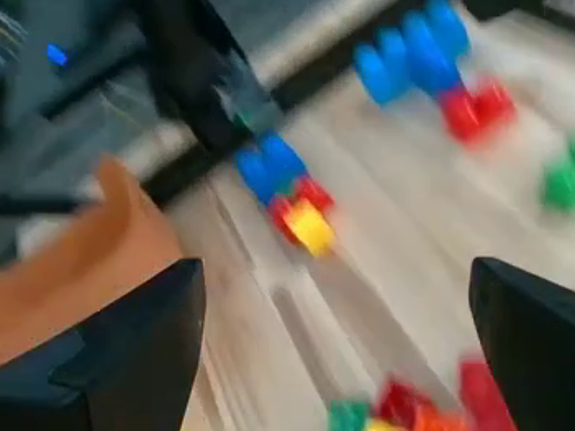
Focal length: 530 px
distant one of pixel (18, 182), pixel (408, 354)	pixel (18, 182)
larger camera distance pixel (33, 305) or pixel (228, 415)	pixel (33, 305)
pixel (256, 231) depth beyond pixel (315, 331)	11.2 cm
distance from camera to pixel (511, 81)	54.4 cm
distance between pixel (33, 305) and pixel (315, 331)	37.3 cm
